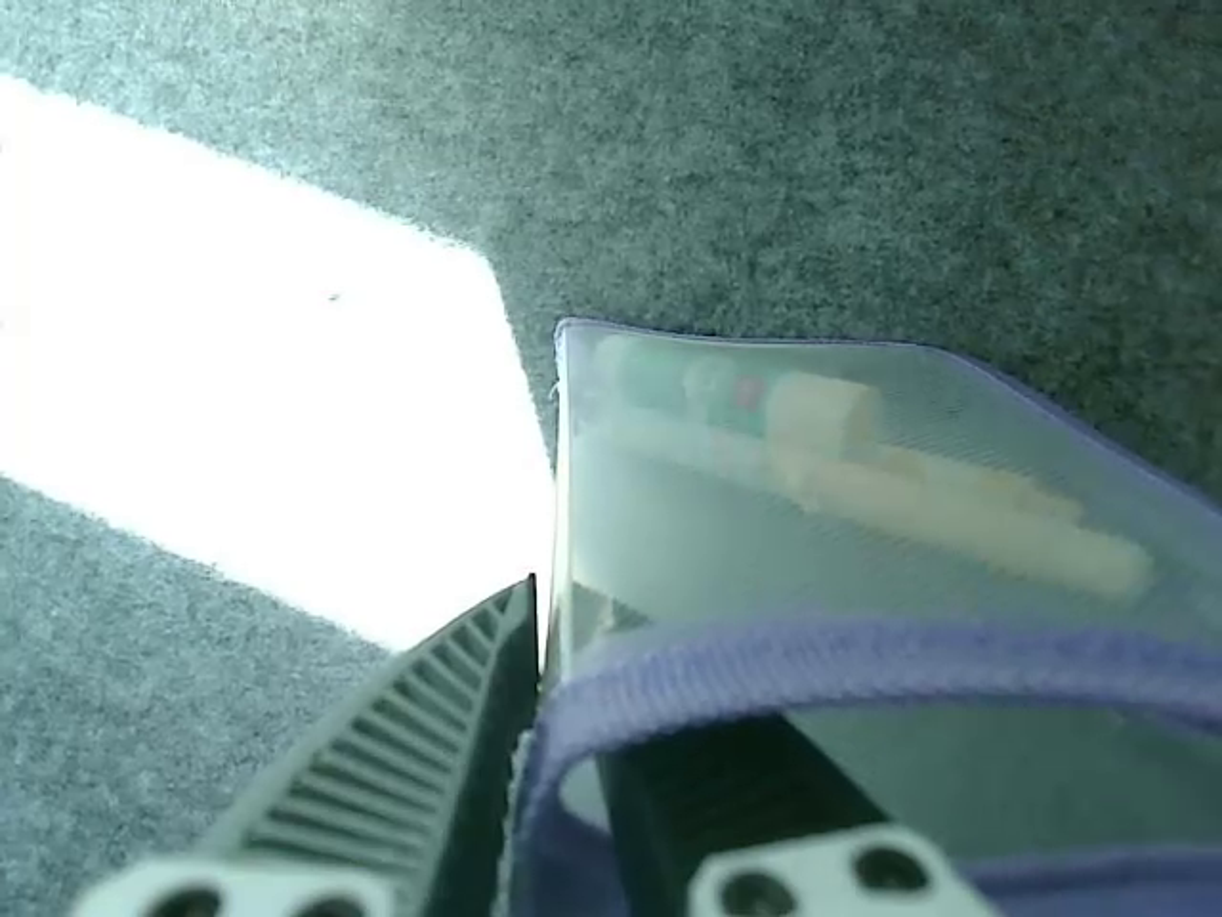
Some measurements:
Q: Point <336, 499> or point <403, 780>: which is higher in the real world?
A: point <403, 780>
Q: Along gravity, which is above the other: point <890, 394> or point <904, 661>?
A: point <904, 661>
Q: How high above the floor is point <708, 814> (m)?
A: 0.192 m
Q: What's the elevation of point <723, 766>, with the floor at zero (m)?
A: 0.184 m
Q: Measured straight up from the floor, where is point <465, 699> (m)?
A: 0.177 m
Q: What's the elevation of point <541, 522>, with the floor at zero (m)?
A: 0.000 m
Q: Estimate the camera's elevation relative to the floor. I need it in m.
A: 0.283 m
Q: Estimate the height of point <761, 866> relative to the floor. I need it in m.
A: 0.205 m
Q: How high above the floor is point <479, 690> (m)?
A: 0.175 m
